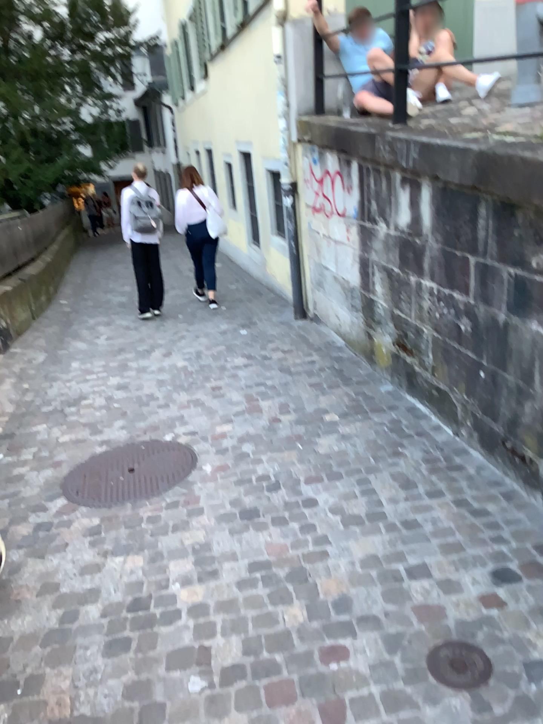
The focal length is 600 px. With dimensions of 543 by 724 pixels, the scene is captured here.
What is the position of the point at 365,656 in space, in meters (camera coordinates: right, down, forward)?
(0.29, 0.94, 1.87)

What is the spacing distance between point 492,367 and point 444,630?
126cm

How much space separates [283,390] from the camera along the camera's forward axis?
4.19m

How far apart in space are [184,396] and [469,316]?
221 centimetres

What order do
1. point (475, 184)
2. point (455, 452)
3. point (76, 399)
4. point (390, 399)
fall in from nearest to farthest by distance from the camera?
1. point (475, 184)
2. point (455, 452)
3. point (390, 399)
4. point (76, 399)

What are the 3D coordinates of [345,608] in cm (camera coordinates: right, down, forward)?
(26, 88, 207)

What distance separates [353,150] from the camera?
3.97m

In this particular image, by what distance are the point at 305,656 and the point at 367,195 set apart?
9.63ft

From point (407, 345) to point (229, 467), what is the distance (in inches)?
53.8

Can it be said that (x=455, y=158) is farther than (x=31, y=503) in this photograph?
No

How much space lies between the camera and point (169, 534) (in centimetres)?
264

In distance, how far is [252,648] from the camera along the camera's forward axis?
1.96m

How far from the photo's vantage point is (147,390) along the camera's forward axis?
4.57 m

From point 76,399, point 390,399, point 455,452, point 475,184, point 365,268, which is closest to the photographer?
point 475,184

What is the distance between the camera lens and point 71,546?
104 inches

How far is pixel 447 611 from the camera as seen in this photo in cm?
201

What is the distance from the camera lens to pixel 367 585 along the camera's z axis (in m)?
2.17

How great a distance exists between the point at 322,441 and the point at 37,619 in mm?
1711

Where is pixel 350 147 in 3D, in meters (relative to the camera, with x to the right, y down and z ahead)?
(0.54, -1.38, 4.01)

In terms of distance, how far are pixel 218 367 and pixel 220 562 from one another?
2.55 meters

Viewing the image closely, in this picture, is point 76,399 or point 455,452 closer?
point 455,452

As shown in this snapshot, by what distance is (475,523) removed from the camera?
245 cm
